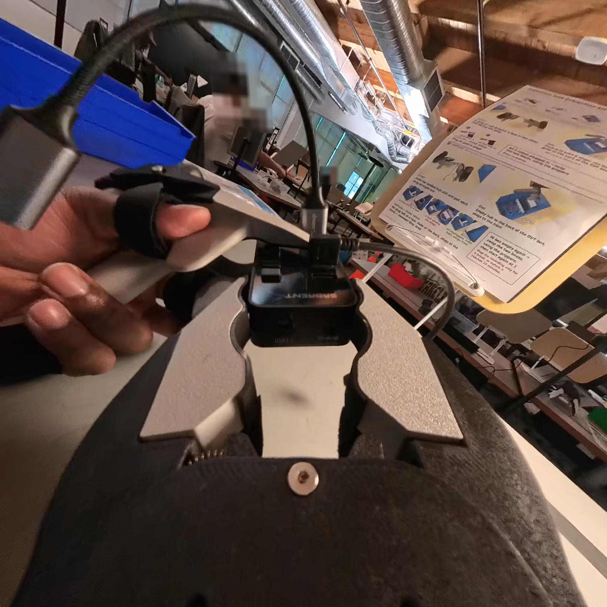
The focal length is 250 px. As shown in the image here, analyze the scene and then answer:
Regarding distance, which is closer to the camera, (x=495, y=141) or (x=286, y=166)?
(x=495, y=141)

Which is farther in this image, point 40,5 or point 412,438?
point 40,5

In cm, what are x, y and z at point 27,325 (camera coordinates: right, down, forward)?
(-12.0, 0.9, 11.1)

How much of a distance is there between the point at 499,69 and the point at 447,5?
4.428ft

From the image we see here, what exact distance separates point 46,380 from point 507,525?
212 mm

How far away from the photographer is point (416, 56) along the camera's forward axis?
3.167 metres

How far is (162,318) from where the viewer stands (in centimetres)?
17.2

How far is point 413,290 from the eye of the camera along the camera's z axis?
2088mm

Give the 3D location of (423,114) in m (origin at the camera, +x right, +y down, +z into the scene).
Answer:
(1.946, -3.051, 4.120)

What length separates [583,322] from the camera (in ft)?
13.153

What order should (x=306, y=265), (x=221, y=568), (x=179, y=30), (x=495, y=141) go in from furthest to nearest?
(x=179, y=30)
(x=495, y=141)
(x=306, y=265)
(x=221, y=568)

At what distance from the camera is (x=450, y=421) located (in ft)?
0.217

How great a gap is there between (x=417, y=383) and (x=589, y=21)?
13.151ft

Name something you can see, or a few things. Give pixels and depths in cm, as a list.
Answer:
- blue bin (115, 125): 40.5 cm
- black angled plug (323, 249): 13.3 cm
- black USB hub (302, 305): 11.0 cm
- silver plug (313, 213): 14.8 cm
- instruction board (492, 203): 43.6 cm

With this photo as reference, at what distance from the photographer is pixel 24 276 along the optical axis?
121 millimetres

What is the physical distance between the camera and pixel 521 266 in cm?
40.1

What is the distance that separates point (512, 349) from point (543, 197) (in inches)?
77.04

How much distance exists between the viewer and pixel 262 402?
216 mm
